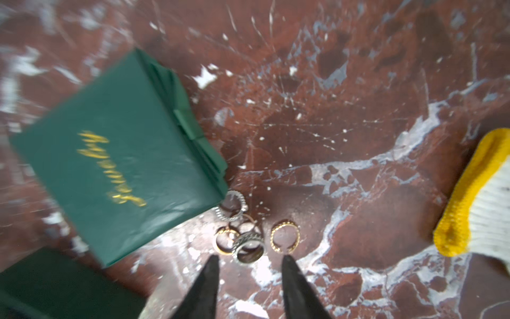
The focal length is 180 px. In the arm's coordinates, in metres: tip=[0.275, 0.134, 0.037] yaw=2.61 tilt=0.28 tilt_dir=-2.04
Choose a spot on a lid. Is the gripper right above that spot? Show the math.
Lid: at (116, 158)
Spot straight below the gripper: (251, 231)
Error right in the image ~ -0.070 m
Error up in the image ~ 0.050 m
Image right, in the arm's axes = (cos(yaw), sin(yaw)) = (cos(2.61), sin(2.61)) = (-0.862, 0.507)
Image up, in the arm's axes = (-sin(yaw), cos(yaw)) = (-0.507, -0.862)
Move = error right * image right + error up * image up = -0.070 * (-0.862, 0.507) + 0.050 * (-0.507, -0.862) = (0.035, -0.079) m
New position = tip + move = (0.275, 0.134) + (0.035, -0.079) = (0.310, 0.055) m
Distance to move = sqrt(0.035**2 + (-0.079)**2) = 0.086 m
Lined up (within 0.02 m)? 0.086 >= 0.02, so no
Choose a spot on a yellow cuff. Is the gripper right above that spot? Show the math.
Yellow cuff: at (461, 205)
Spot straight below the gripper: (251, 231)
Error right in the image ~ 0.131 m
Error up in the image ~ 0.022 m
Image right, in the arm's axes = (cos(yaw), sin(yaw)) = (cos(2.61), sin(2.61)) = (-0.862, 0.507)
Image up, in the arm's axes = (-sin(yaw), cos(yaw)) = (-0.507, -0.862)
Move = error right * image right + error up * image up = 0.131 * (-0.862, 0.507) + 0.022 * (-0.507, -0.862) = (-0.124, 0.047) m
New position = tip + move = (0.275, 0.134) + (-0.124, 0.047) = (0.151, 0.181) m
Distance to move = sqrt((-0.124)**2 + 0.047**2) = 0.133 m
Lined up (within 0.02 m)? 0.133 >= 0.02, so no
